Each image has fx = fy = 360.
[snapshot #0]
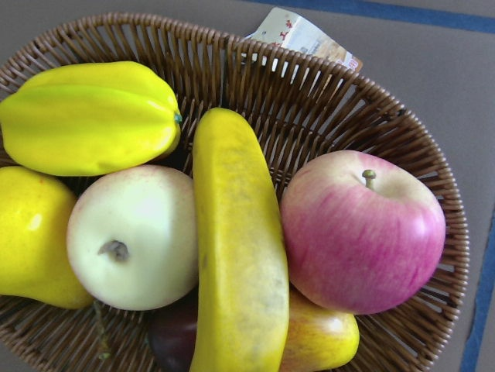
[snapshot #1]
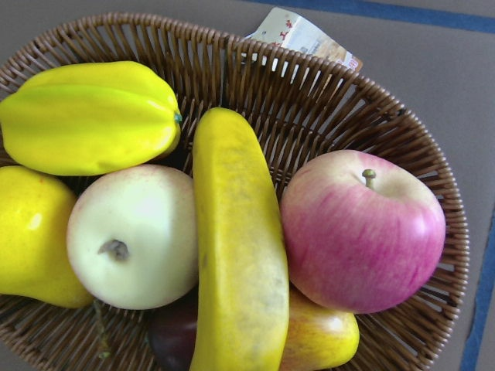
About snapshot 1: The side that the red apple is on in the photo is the right.
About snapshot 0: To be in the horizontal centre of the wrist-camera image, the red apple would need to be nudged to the left.
